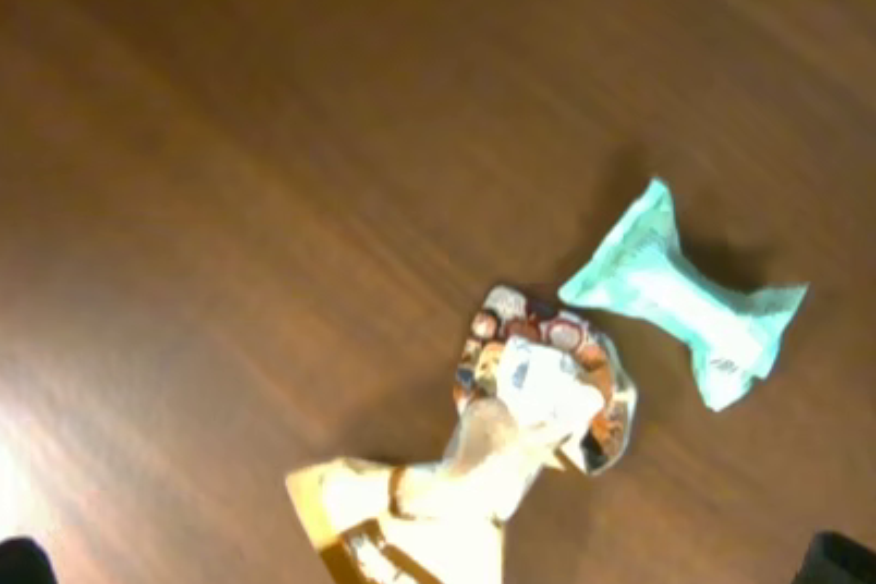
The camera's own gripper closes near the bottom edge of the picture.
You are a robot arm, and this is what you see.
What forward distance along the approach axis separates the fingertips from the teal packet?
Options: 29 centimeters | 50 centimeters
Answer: 29 centimeters
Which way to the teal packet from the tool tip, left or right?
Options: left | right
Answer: right
